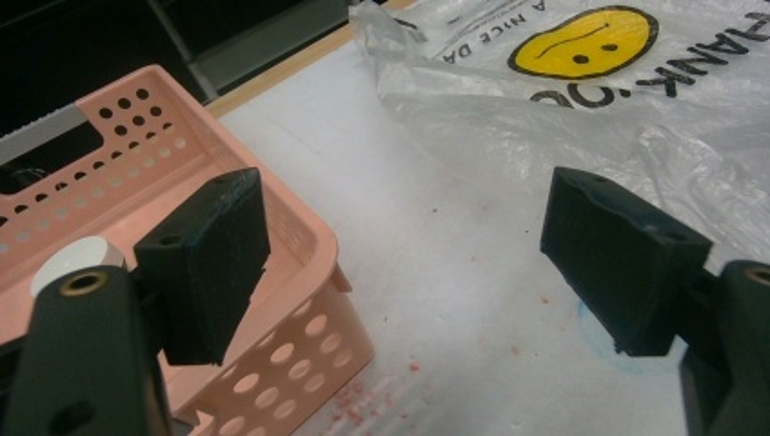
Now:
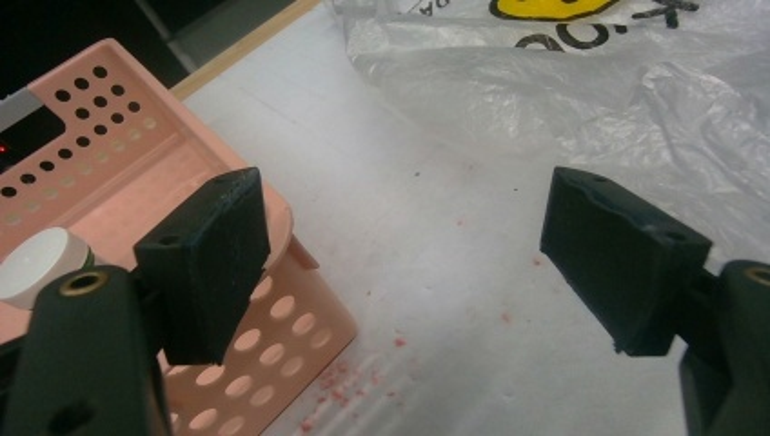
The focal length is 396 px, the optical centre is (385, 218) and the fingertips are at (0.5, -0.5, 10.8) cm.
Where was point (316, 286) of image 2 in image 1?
[346, 308]
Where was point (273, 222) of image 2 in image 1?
[320, 249]
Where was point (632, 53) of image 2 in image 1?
[634, 115]
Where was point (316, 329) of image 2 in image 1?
[340, 349]
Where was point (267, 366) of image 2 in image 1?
[294, 380]
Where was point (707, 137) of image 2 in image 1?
[692, 192]
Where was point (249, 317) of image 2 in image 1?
[286, 331]
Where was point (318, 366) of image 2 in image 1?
[336, 384]
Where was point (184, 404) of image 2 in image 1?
[219, 409]
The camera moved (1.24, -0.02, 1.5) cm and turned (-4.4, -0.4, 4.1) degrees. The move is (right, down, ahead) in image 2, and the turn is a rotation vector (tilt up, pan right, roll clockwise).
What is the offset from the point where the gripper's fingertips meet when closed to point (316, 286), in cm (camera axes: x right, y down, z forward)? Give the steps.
Match in image 1: (346, 308)
Lens distortion: small
With the camera's turn undone = (346, 308) rotated by (4.4, 0.4, -4.1) degrees = (355, 279)
Shift in x = 355 − 316 = 39 px
Pixels from centre = 355 − 385 = -30 px
Depth = (focal length × move right − pixels from centre × move ahead) ÷ shift = (396 × 1.24 − (-30) × 1.5) ÷ 39 = (491.04 − (-45)) ÷ 39 = 536.04 ÷ 39 = 13.7 cm
Right of the camera = (x − centre x) × depth ÷ focal length = (316 − 385) × 13.7 ÷ 396 = -2.4 cm
Down from the camera = (y − centre y) × depth ÷ focal length = (286 − 218) × 13.7 ÷ 396 = 2.4 cm
Offset = (right, down, depth) − fingertips = (-2.4, 2.4, 13.7) − (0.5, -0.5, 10.8) = (-2.9, 2.9, 2.9) cm
Between the fingers? no
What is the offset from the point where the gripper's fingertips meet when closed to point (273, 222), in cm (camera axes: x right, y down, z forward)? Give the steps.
Match in image 1: (320, 249)
Lens distortion: small
With the camera's turn undone = (320, 249) rotated by (4.4, 0.4, -4.1) degrees = (324, 223)
Shift in x = 324 − 273 = 51 px
Pixels from centre = 324 − 385 = -61 px
Depth = (focal length × move right − pixels from centre × move ahead) ÷ shift = (396 × 1.24 − (-61) × 1.5) ÷ 51 = (491.04 − (-91.5)) ÷ 51 = 582.54 ÷ 51 = 11.4 cm
Right of the camera = (x − centre x) × depth ÷ focal length = (273 − 385) × 11.4 ÷ 396 = -3.2 cm
Down from the camera = (y − centre y) × depth ÷ focal length = (222 − 218) × 11.4 ÷ 396 = 0.1 cm
Offset = (right, down, depth) − fingertips = (-3.2, 0.1, 11.4) − (0.5, -0.5, 10.8) = (-3.7, 0.6, 0.6) cm
Between the fingers? maybe
